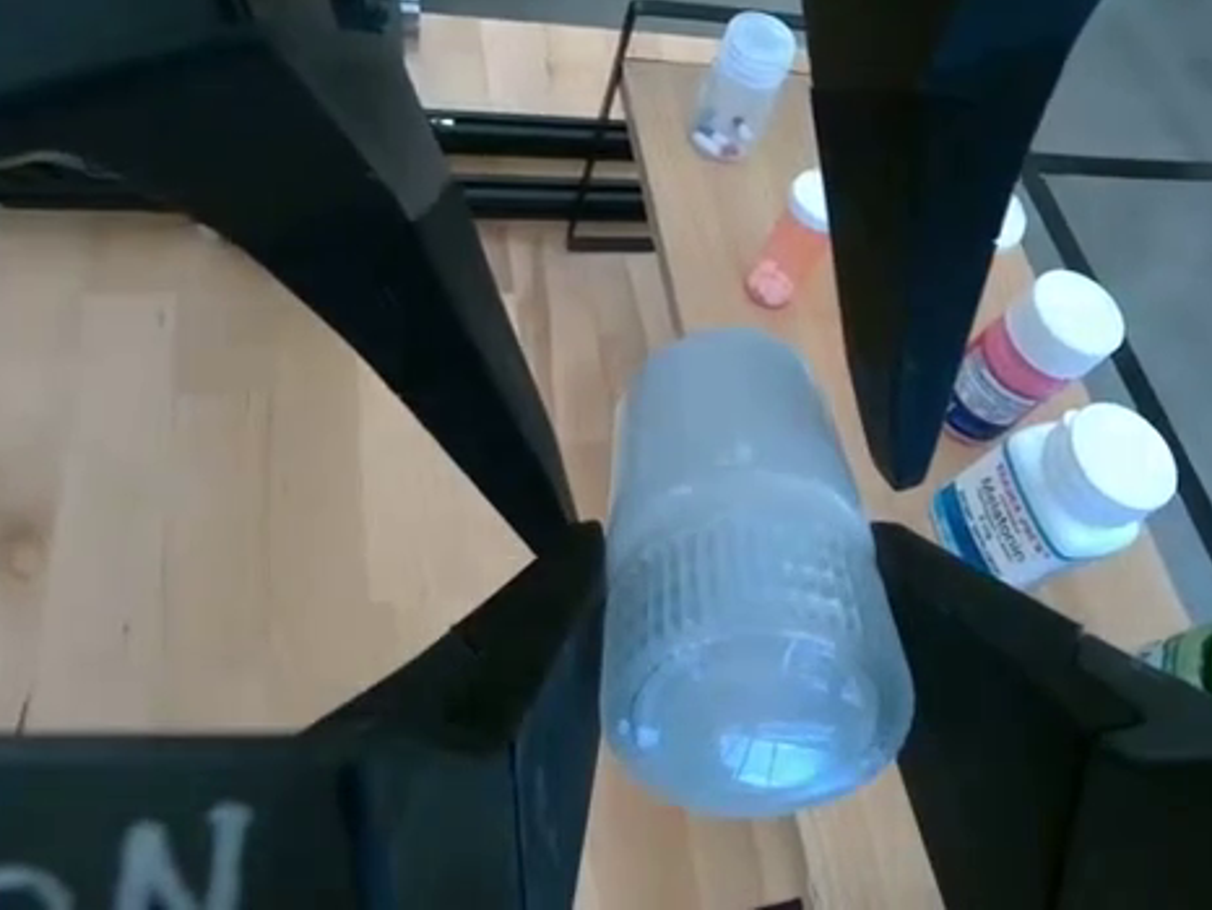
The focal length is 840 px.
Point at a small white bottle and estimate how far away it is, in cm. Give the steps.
Pixel: (760, 42)
Edge pixels: (708, 73), (773, 99)
Span in the image = √((773 − 708)² + (99 − 73)²) = 70 px
Actual span ≈ 3.3 cm
Distance = focal length × actual span ÷ span in the image = 840 × 3.3 ÷ 70 = 39.6 cm
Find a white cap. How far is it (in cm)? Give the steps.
Pixel: (1067, 326)
Edge pixels: (1028, 362), (1102, 289)
Span in the image = √((1102 − 1028)² + (362 − 289)²) = 104 px
Actual span ≈ 3.7 cm
Distance = focal length × actual span ÷ span in the image = 840 × 3.7 ÷ 104 = 29.9 cm
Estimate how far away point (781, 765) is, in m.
0.088
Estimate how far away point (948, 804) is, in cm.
8.0
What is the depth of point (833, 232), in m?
0.108
